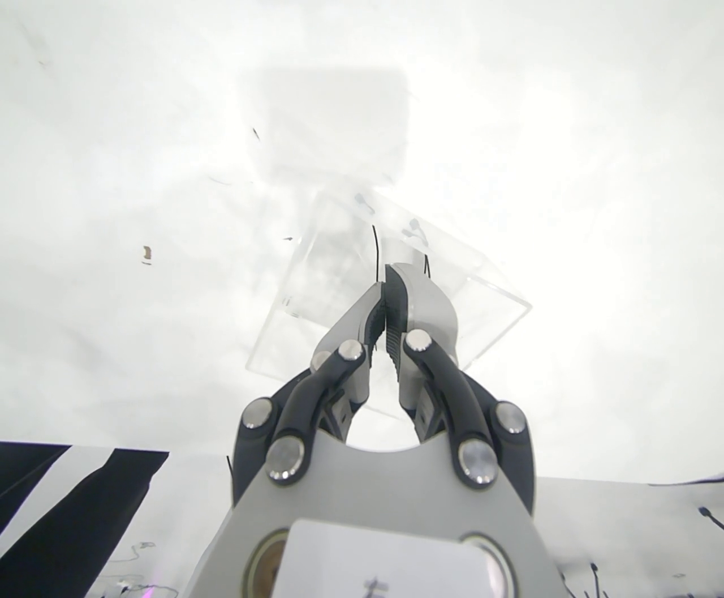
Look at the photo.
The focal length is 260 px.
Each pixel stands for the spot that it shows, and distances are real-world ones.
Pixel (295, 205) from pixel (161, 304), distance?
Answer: 10.7 cm.
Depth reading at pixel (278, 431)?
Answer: 6.1 cm.
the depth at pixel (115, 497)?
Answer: 60.0 cm.
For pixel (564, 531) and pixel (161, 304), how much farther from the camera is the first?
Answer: 183.8 cm.
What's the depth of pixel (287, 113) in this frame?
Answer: 10.2 cm.
